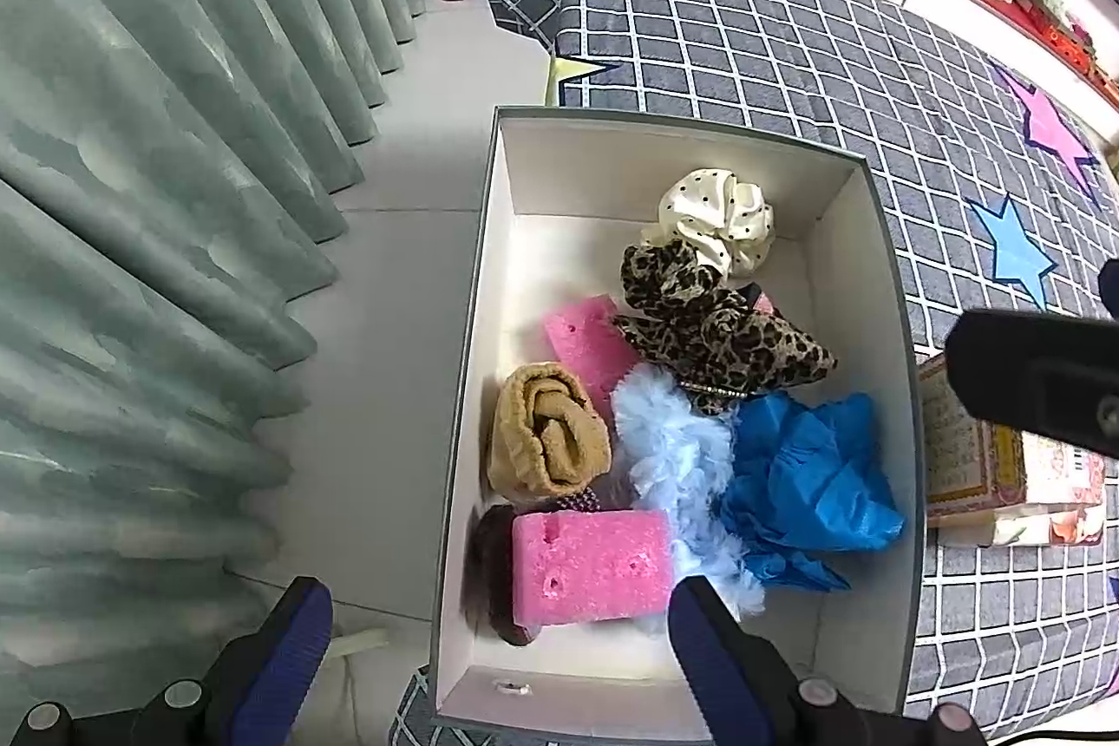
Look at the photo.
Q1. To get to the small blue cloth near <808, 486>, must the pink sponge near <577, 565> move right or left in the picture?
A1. right

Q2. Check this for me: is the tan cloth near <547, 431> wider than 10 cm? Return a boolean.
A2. False

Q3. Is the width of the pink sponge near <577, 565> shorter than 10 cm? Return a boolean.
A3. True

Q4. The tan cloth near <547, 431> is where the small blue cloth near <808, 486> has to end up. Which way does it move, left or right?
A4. left

